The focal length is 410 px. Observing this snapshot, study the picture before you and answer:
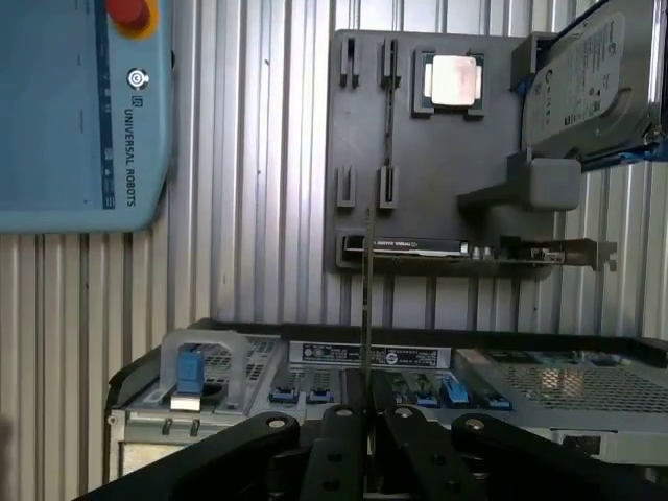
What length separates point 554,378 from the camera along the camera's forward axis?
0.293 meters

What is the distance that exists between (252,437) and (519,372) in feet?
0.873

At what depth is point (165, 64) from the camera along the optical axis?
333 millimetres

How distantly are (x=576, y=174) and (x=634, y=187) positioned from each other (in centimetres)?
20.8

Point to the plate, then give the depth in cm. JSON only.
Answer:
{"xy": [360, 157], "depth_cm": 36.5}

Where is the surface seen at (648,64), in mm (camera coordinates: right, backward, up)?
(176, -227, 107)

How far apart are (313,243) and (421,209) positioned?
10.2cm

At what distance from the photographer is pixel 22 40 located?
0.333 m

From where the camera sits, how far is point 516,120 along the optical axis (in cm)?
36.7

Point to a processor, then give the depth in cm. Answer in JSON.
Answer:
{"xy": [454, 81], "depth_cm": 35.1}

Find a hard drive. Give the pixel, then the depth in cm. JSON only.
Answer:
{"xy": [585, 84], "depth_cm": 27.8}

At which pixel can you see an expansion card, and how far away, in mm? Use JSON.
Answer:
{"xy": [470, 248], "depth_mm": 305}

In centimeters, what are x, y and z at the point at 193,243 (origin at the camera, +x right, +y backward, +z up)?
(-12.7, -37.2, 1.0)

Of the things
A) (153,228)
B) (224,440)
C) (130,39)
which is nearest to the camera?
(224,440)

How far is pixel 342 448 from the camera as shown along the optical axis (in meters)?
0.089

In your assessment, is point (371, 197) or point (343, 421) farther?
point (371, 197)

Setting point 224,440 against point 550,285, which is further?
point 550,285

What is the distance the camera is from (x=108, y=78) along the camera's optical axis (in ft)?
1.088

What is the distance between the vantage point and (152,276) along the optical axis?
1.221 ft

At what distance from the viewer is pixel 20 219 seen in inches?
13.23

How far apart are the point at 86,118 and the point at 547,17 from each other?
16.36 inches

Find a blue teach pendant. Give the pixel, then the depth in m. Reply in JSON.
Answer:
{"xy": [73, 104], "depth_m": 0.334}

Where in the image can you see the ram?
(367, 303)
